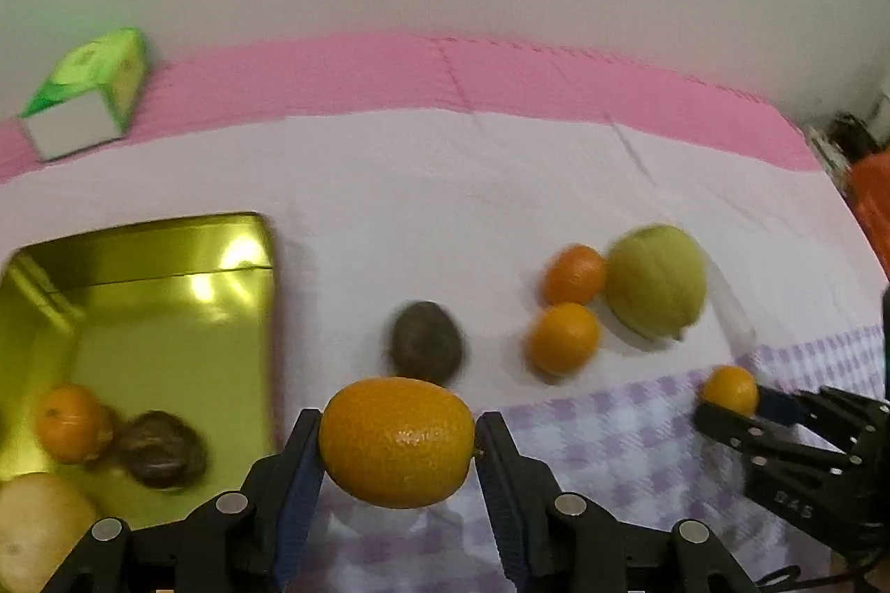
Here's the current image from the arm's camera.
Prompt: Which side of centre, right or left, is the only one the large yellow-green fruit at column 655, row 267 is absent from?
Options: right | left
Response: left

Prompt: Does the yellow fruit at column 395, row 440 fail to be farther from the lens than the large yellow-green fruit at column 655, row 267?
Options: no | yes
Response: yes

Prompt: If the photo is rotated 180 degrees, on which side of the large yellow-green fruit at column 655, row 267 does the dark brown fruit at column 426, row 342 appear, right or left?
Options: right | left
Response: right

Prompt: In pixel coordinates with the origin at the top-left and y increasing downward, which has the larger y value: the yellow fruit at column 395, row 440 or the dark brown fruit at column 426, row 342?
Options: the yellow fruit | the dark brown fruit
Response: the yellow fruit

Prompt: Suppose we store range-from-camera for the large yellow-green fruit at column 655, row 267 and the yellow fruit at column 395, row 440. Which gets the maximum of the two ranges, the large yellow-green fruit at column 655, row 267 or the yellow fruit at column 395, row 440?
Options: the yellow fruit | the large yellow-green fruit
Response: the large yellow-green fruit

